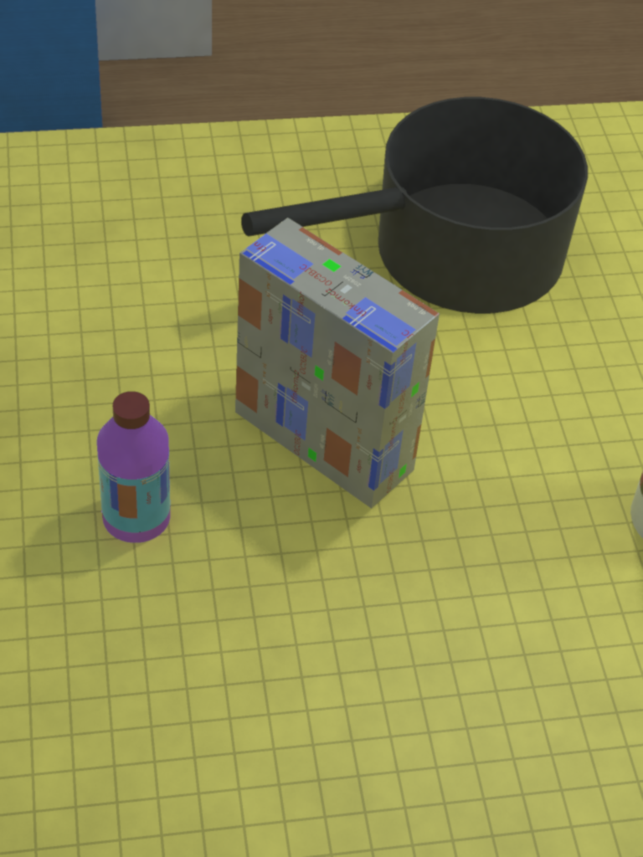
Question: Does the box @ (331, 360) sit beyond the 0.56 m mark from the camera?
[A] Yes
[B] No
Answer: A

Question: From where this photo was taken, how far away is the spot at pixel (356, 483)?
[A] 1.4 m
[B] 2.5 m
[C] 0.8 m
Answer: A

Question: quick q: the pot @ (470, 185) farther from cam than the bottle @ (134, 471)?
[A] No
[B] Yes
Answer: B

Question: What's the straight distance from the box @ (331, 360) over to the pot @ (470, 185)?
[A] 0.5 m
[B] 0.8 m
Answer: A

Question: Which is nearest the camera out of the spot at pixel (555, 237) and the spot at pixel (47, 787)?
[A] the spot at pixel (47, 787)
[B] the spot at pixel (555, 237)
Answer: A

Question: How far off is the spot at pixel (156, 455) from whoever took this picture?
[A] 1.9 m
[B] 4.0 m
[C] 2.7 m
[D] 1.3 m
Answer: D

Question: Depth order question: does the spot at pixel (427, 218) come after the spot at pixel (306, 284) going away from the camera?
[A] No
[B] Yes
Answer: B

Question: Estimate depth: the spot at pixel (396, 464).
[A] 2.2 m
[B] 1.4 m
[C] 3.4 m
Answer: B

